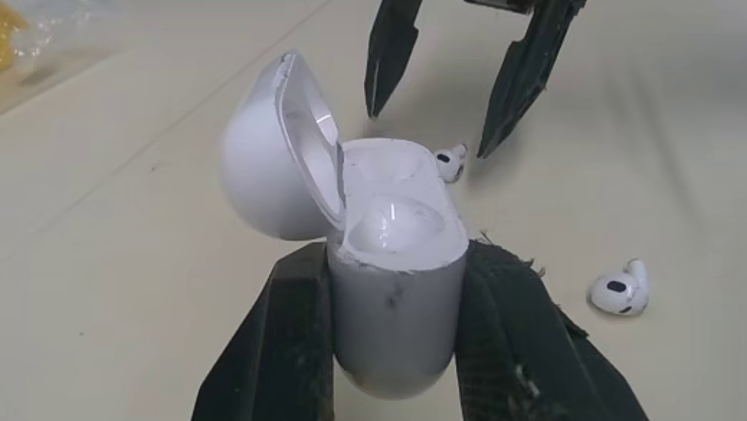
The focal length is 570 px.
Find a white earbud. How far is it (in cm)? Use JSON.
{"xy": [621, 294], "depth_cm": 19.5}
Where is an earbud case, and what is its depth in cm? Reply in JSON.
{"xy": [370, 195], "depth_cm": 9.0}
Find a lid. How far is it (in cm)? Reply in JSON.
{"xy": [281, 147], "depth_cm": 7.9}
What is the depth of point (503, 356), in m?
0.066
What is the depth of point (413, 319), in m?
0.079
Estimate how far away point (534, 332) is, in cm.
6.7
